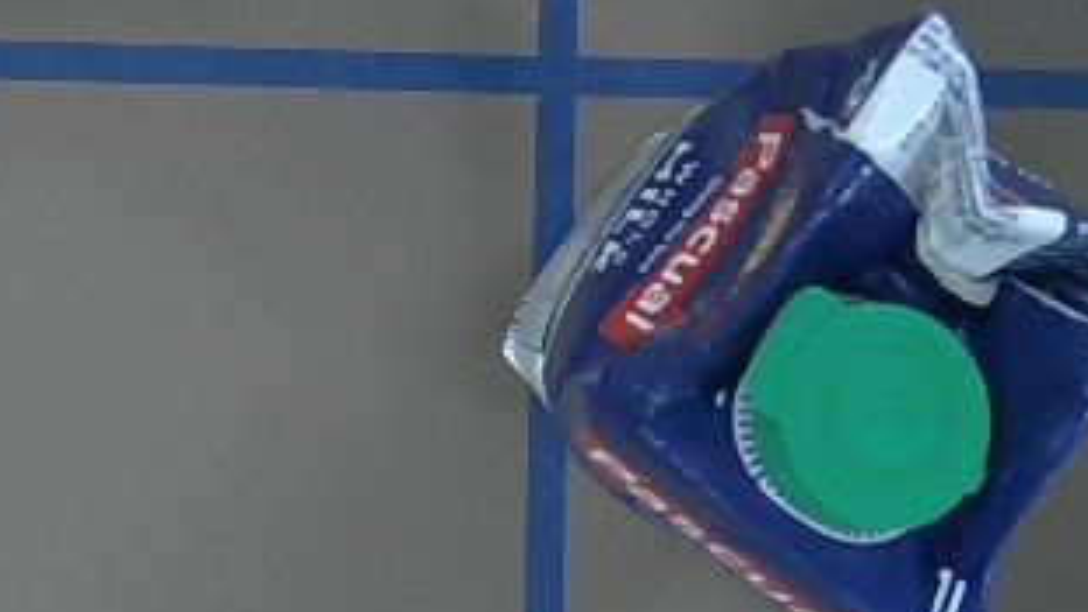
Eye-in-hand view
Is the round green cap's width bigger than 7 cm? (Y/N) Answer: N
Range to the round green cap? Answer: roughly 21.6 cm
